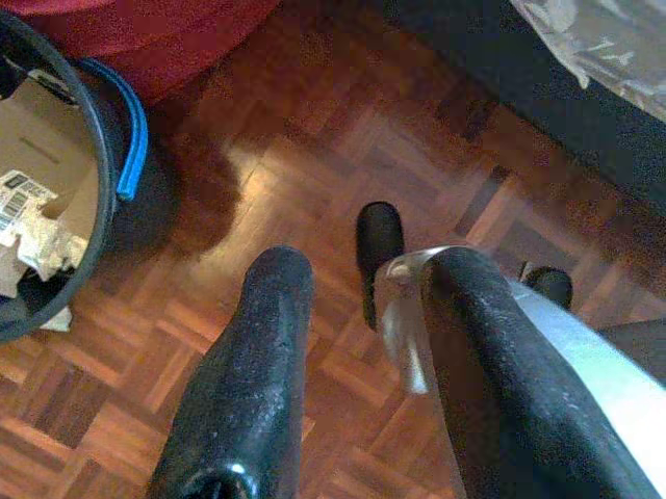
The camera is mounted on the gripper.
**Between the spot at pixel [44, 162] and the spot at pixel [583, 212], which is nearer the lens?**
the spot at pixel [44, 162]

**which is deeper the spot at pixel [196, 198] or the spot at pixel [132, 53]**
the spot at pixel [196, 198]

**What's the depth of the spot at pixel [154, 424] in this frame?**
0.654 m

